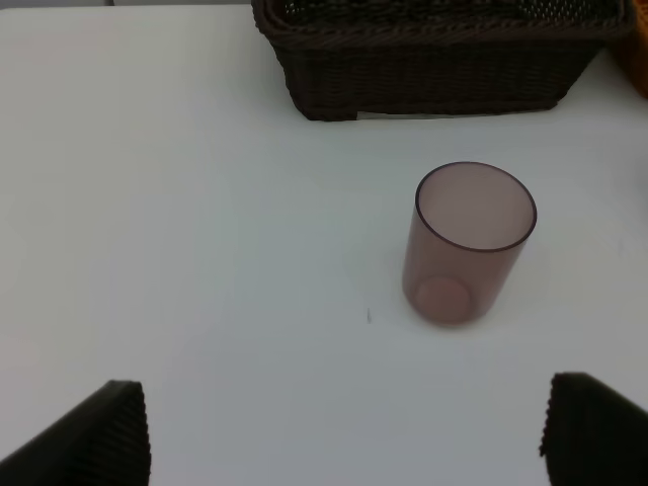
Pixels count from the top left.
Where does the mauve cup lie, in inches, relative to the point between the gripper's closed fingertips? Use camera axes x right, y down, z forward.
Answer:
[3.5, -2.0, 10.5]
